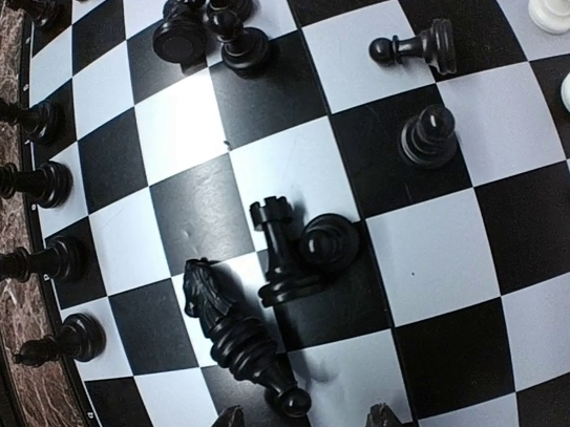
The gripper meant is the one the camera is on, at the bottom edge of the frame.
The gap from the gripper tips to the black pawn @ (x=433, y=44) is around 108 millimeters.
